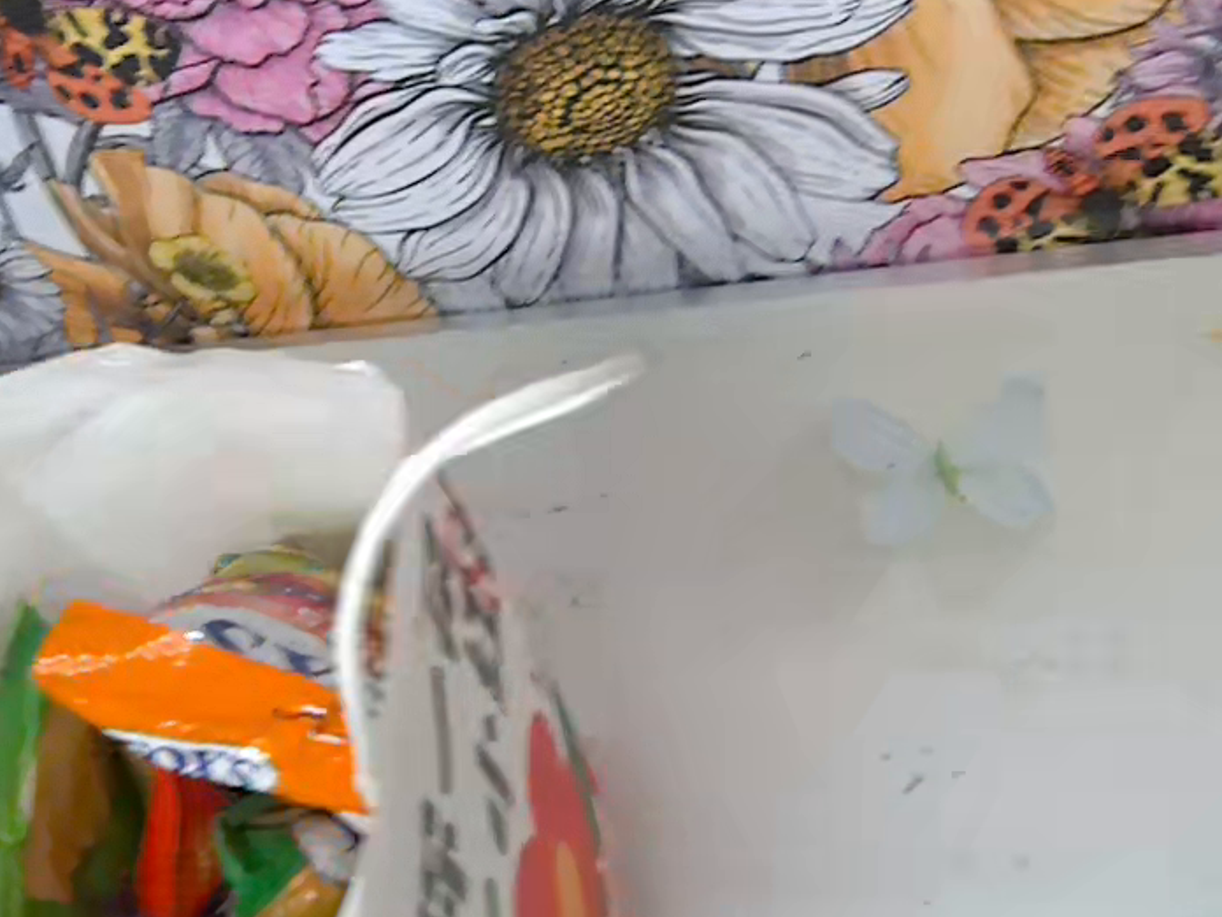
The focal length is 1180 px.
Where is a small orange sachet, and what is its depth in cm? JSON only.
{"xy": [234, 722], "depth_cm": 27.8}
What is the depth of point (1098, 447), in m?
0.540
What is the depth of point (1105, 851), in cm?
43.2
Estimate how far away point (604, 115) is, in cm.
61.5
